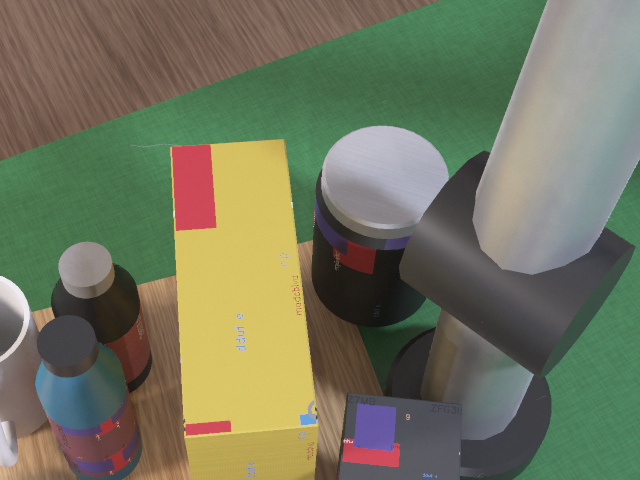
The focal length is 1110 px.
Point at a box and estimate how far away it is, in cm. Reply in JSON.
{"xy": [241, 315], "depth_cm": 53.0}
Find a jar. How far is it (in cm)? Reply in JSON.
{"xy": [371, 222], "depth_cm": 65.0}
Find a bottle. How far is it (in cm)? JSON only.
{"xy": [105, 306], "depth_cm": 63.8}
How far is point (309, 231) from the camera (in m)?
0.795
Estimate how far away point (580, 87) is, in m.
0.432
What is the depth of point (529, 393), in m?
0.693
